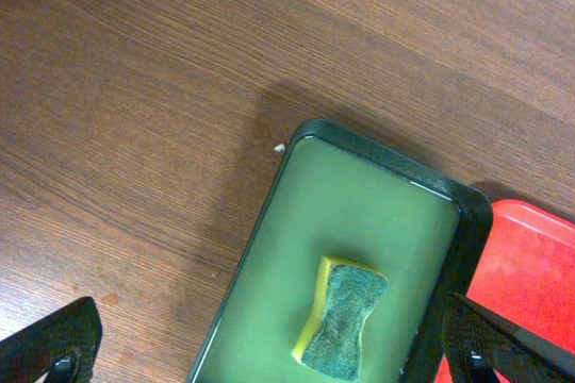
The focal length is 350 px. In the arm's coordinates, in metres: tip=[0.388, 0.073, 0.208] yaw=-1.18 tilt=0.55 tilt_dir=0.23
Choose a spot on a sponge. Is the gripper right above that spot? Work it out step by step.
Sponge: at (350, 283)
Going straight down, the gripper lands at: (248, 251)
Offset right in the picture ≈ 0.085 m
Offset up in the picture ≈ -0.025 m
Picture right, in the arm's axes = (cos(yaw), sin(yaw)) = (cos(-1.18), sin(-1.18)) = (0.381, -0.925)
Picture up, in the arm's axes = (-sin(yaw), cos(yaw)) = (0.925, 0.381)
Move = offset right × picture right + offset up × picture up = 0.085 × (0.381, -0.925) + (-0.025) × (0.925, 0.381) = (0.009, -0.088) m
New position = tip + move = (0.388, 0.073) + (0.009, -0.088) = (0.397, -0.015) m
Distance to move = √(0.009² + (-0.088)²) = 0.088 m
Lined up (within 0.02 m)? 0.088 ≥ 0.02, so no
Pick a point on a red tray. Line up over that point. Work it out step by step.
Red tray: at (542, 278)
Going straight down, the gripper lands at: (248, 251)
Offset right in the picture ≈ 0.288 m
Offset up in the picture ≈ -0.028 m
Picture right, in the arm's axes = (cos(yaw), sin(yaw)) = (cos(-1.18), sin(-1.18)) = (0.381, -0.925)
Picture up, in the arm's axes = (-sin(yaw), cos(yaw)) = (0.925, 0.381)
Move = offset right × picture right + offset up × picture up = 0.288 × (0.381, -0.925) + (-0.028) × (0.925, 0.381) = (0.084, -0.277) m
New position = tip + move = (0.388, 0.073) + (0.084, -0.277) = (0.472, -0.204) m
Distance to move = √(0.084² + (-0.277)²) = 0.289 m
Lined up before moving (within 0.02 m)? 0.289 ≥ 0.02, so no
